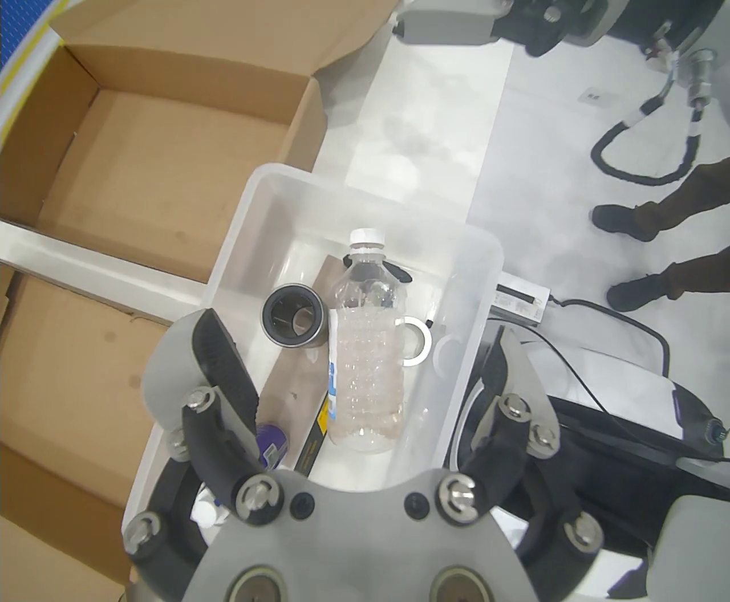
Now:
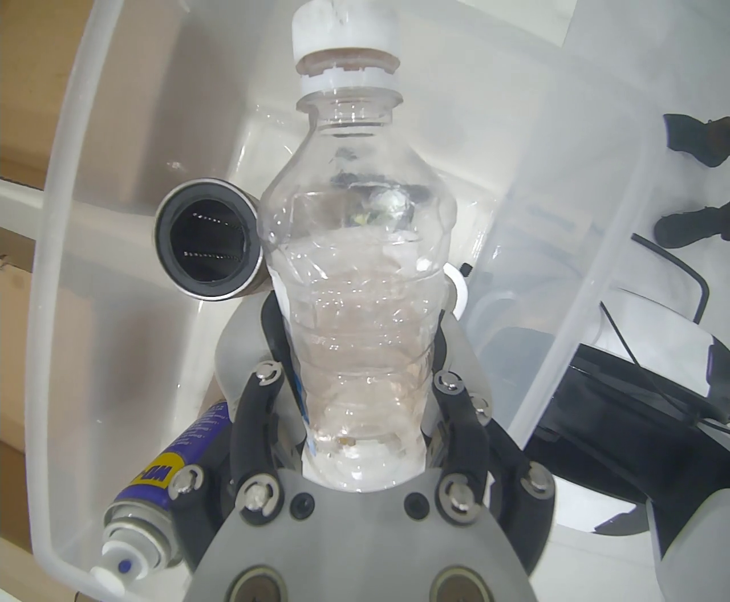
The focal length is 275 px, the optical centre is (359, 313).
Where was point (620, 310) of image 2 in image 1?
[582, 365]
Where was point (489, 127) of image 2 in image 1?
[434, 242]
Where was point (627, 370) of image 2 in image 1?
[601, 420]
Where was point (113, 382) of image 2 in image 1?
hidden
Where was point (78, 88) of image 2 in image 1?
[231, 233]
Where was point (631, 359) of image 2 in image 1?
[599, 408]
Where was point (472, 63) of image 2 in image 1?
[421, 209]
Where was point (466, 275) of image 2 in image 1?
[430, 327]
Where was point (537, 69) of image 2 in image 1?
[459, 209]
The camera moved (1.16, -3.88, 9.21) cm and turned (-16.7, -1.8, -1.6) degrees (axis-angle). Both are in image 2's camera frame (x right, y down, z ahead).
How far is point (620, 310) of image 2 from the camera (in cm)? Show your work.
In image 1: (582, 365)
Lens distortion: too large to triangulate
Depth ≈ 55.1 cm
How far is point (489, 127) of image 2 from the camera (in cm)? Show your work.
In image 1: (434, 242)
Lens distortion: too large to triangulate
Depth ≈ 16.4 cm
